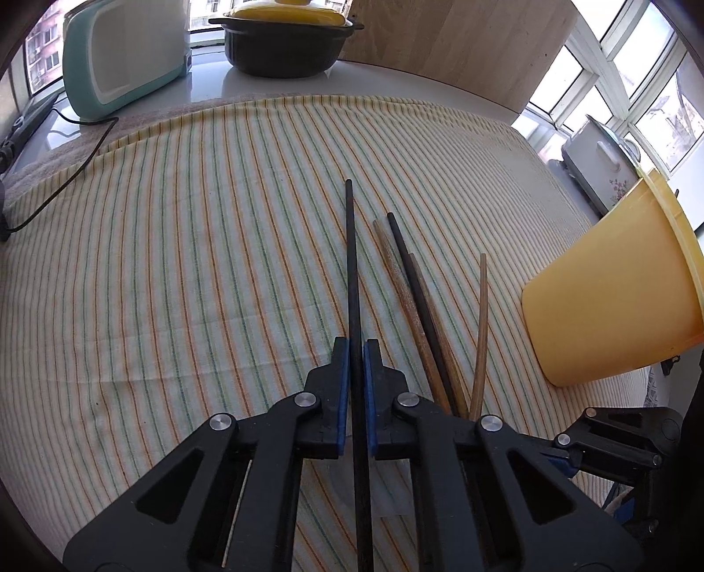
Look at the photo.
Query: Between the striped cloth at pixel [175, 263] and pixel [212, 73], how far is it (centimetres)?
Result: approx. 27.8 cm
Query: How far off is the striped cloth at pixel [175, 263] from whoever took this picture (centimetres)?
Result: approx. 12.1 cm
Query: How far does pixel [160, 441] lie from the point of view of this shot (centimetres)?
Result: approx. 8.1 cm
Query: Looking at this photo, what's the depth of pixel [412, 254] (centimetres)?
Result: approx. 16.4 cm
